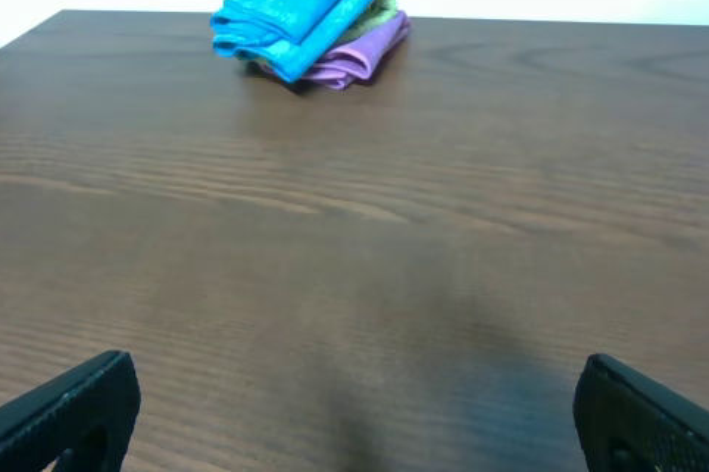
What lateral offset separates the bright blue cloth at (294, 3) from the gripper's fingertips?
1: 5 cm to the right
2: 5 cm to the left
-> 2
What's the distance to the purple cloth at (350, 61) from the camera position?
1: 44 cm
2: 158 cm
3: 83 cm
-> 1
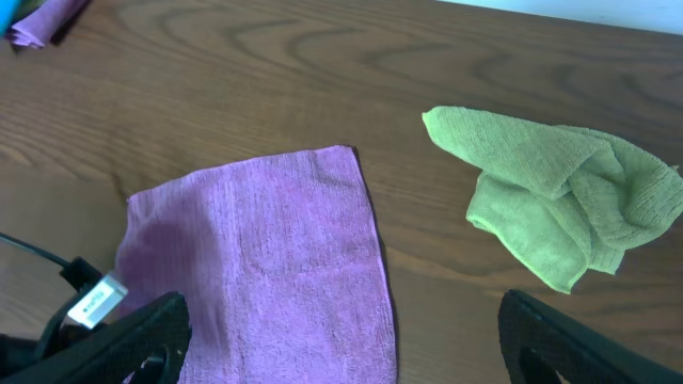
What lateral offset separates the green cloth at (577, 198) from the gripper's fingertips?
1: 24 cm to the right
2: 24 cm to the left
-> 1
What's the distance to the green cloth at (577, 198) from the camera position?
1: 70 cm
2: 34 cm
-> 2
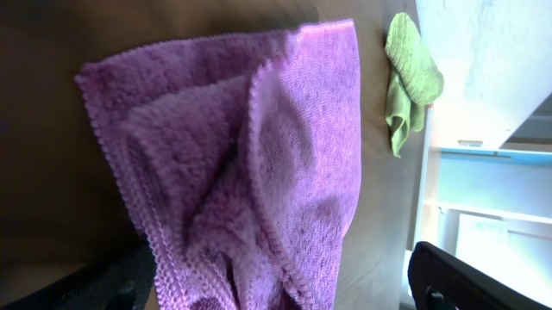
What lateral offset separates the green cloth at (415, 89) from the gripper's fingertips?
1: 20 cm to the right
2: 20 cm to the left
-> 1
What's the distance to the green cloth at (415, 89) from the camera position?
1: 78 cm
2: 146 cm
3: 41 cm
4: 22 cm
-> 3
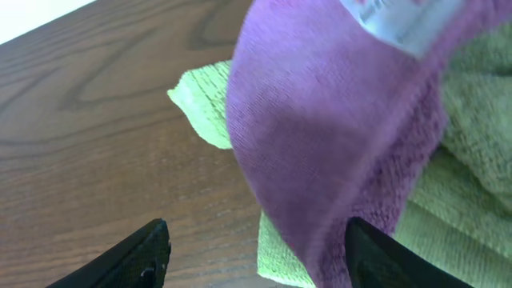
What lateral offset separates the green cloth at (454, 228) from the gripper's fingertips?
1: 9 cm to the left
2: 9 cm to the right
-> 2
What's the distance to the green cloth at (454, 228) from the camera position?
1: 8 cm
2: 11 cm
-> 2
